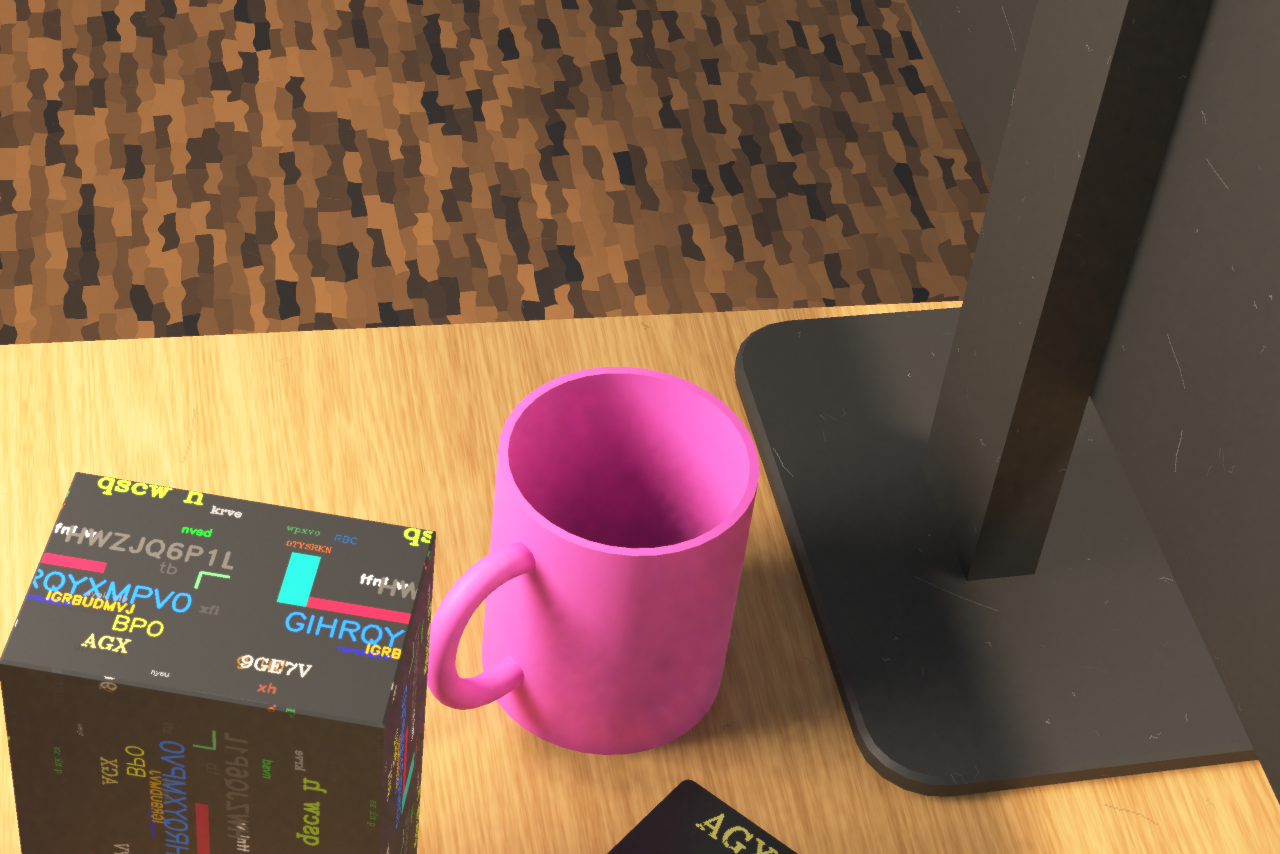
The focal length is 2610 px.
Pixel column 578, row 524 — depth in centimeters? ~88.1 centimetres
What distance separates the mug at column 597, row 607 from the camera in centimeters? ~79.6 centimetres
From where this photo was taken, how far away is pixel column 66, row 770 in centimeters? ~65.8 centimetres
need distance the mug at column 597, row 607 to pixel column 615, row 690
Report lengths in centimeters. ~4.0 centimetres
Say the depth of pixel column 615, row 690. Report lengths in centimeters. ~82.3 centimetres
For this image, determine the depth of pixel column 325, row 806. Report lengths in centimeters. ~65.4 centimetres
